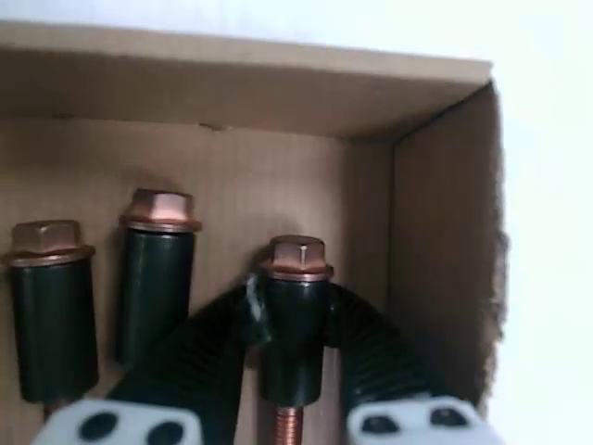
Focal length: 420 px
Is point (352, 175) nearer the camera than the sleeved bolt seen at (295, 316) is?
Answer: No.
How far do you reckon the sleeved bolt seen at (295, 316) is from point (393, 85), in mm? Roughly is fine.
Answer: 62 mm.
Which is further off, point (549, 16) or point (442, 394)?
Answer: Point (549, 16).
